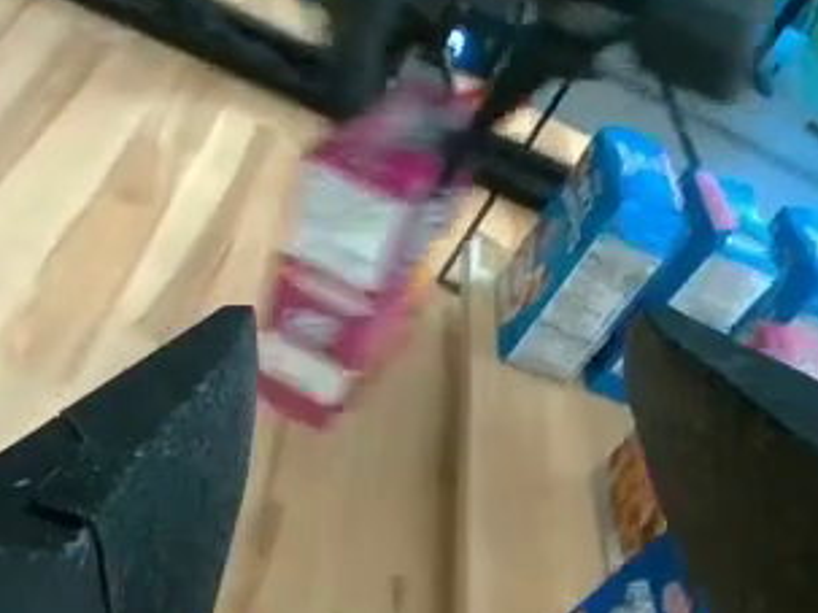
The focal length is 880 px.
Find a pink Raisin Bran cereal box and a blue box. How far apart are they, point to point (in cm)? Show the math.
Pink Raisin Bran cereal box: pixel (376, 203), depth ≈ 29.0 cm
Blue box: pixel (597, 244), depth ≈ 43.3 cm
Offset across the image ≈ 11.0 cm
Depth offset = 43.3 - 29.0 = 14.3 cm
Total distance = sqrt(offset across the image^2 + depth offset^2) = sqrt(11.0^2 + 14.3^2) = 18.0 cm
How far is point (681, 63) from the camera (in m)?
0.255
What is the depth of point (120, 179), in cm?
53.0
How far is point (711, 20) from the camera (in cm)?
25.0
